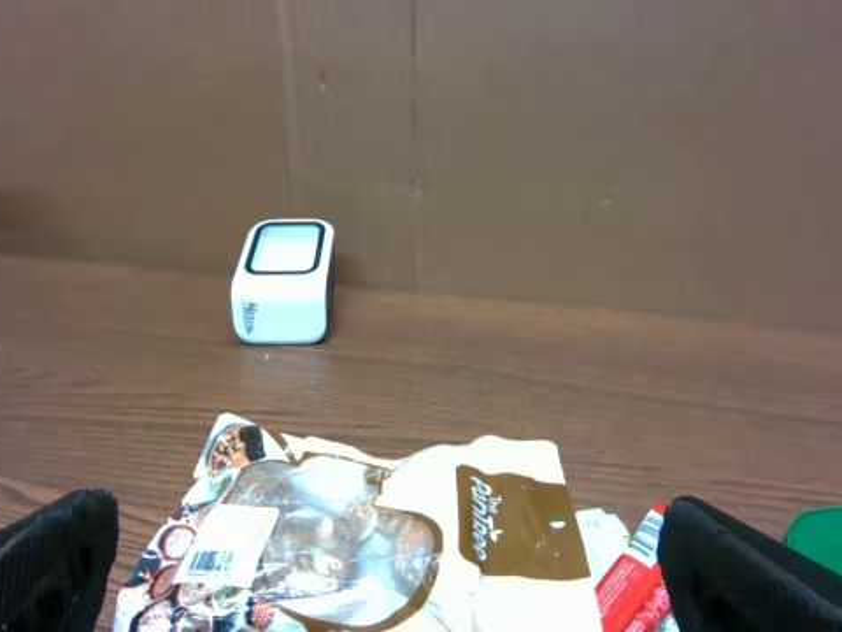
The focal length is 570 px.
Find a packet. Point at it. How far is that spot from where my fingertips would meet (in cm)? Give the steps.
Where the fingertips would meet: pixel (388, 522), depth ≈ 9.5 cm
Packet: pixel (321, 538), depth ≈ 29.3 cm
Ahead = object depth - fingertip depth = 29.3 - 9.5 = 19.8 cm
Right of the fingertips ≈ -3.5 cm
Down from the fingertips ≈ 8.1 cm
Straight-line distance = √(ahead² + right² + down²) = √(19.8² + (-3.5)² + 8.1²) = 21.7 cm
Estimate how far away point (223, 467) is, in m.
0.349
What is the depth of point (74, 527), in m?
0.084
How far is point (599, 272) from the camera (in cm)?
59.0
